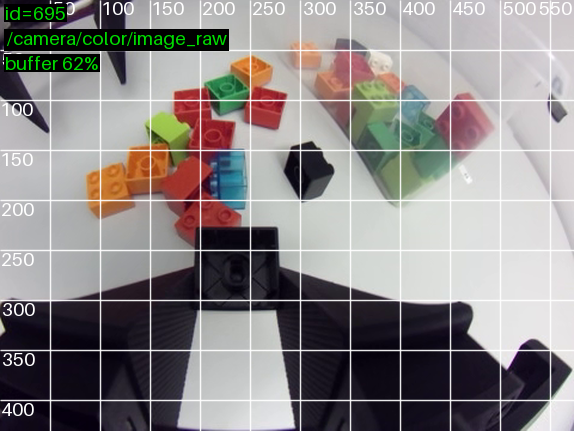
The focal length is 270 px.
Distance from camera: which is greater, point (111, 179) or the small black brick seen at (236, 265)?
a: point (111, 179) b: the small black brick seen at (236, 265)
a: point (111, 179)

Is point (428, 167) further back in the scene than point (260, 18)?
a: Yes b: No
b: No

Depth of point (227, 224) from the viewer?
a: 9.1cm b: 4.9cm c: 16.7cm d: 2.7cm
c: 16.7cm

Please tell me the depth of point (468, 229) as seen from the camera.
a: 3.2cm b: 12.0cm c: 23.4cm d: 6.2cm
c: 23.4cm

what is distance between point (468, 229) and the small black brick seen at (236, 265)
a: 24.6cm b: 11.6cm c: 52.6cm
a: 24.6cm

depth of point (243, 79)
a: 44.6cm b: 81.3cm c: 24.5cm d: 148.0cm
c: 24.5cm

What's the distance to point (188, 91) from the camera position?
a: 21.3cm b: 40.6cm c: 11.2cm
a: 21.3cm

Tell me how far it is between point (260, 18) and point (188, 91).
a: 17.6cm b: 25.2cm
b: 25.2cm

